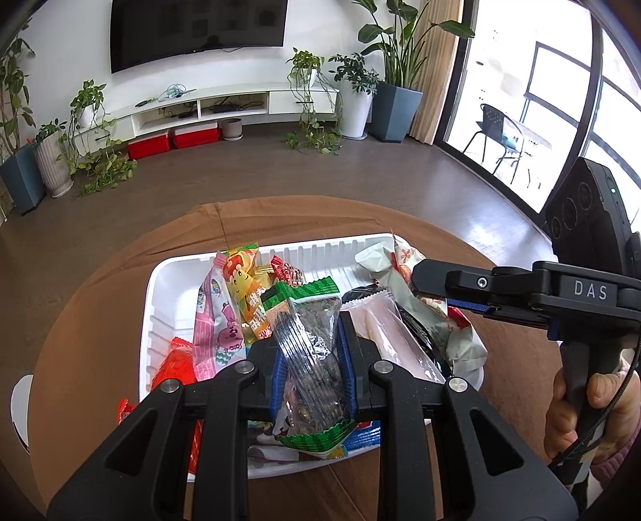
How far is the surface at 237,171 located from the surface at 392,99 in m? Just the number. 1.37
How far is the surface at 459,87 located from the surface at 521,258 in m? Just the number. 1.84
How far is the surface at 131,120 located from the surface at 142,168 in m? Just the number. 0.37
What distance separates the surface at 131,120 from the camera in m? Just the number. 1.13
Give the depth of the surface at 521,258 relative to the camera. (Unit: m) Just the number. 1.17
